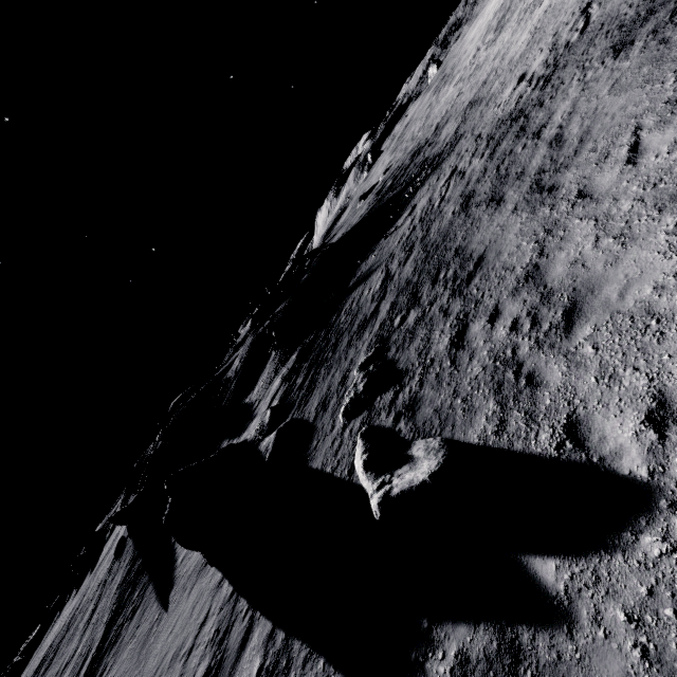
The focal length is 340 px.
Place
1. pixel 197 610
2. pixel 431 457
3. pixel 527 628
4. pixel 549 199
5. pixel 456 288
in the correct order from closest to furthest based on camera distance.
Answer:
pixel 527 628 → pixel 431 457 → pixel 549 199 → pixel 456 288 → pixel 197 610

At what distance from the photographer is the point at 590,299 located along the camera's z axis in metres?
5.93

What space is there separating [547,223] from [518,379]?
14.3 feet

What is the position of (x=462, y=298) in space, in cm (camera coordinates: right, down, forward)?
(351, -112, 957)

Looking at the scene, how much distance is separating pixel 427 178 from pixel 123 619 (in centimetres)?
3315

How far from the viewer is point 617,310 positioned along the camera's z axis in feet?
17.6

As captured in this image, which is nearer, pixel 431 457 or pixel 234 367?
pixel 431 457

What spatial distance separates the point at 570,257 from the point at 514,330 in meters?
1.82

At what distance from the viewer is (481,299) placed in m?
8.76

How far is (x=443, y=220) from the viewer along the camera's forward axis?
14.4m

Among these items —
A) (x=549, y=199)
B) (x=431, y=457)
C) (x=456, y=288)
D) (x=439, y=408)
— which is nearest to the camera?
(x=431, y=457)

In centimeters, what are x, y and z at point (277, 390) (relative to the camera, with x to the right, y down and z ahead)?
(-376, 323, 2091)

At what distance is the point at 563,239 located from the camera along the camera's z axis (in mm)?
7414

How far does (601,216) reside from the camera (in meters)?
6.80

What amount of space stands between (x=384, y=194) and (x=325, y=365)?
76.6 feet

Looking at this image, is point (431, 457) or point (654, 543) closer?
point (654, 543)

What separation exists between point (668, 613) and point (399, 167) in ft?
150

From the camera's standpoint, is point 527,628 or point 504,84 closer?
point 527,628

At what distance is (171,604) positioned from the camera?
15.1m

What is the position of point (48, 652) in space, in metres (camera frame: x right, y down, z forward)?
(-36.70, 39.64, 42.78)

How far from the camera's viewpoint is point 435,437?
7.26 meters

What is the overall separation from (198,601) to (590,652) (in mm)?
13954

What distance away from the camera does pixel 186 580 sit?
600 inches
